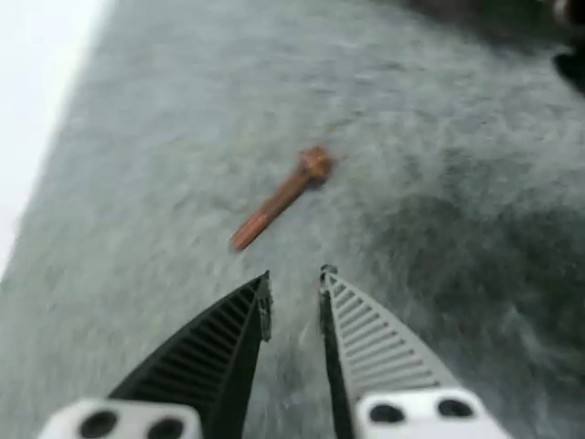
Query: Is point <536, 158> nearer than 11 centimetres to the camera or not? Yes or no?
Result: No
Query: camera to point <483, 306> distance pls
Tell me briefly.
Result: Depth: 18.4 centimetres.
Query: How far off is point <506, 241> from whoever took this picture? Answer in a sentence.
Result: It's 18.3 centimetres away.
